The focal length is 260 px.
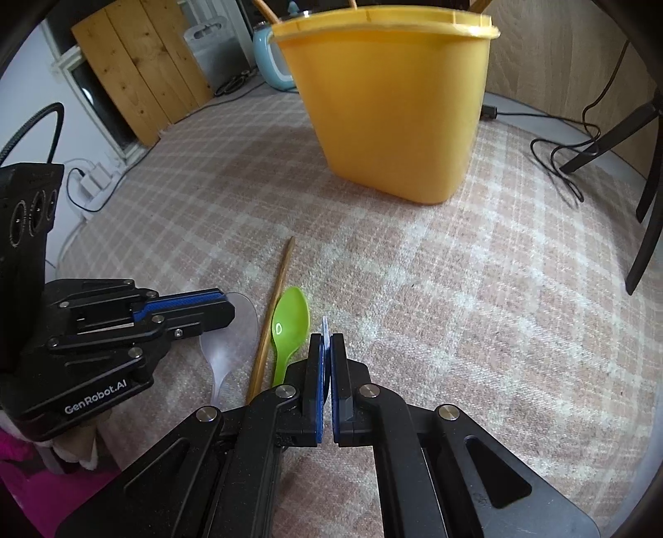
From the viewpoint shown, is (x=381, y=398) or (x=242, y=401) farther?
(x=242, y=401)

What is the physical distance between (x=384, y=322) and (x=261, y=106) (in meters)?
0.405

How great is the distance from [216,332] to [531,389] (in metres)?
0.209

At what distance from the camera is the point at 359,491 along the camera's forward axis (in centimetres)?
10.0

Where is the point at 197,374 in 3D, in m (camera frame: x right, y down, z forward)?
(-0.090, 0.070, 0.153)

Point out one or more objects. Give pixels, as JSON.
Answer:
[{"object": "clear plastic spoon", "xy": [232, 344]}]

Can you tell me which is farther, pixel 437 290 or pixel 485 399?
pixel 437 290

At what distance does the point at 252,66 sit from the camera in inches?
21.15

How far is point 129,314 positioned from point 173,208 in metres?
0.184

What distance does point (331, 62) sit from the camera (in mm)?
105

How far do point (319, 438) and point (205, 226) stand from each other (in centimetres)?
21.9

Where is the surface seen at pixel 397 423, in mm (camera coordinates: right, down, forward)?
(20, 42, 61)

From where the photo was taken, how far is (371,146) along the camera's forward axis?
0.154m

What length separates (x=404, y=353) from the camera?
13.4 centimetres

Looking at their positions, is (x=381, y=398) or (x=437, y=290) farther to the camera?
(x=437, y=290)

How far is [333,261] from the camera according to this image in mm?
174

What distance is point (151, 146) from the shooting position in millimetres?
437

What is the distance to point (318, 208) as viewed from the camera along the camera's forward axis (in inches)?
7.91
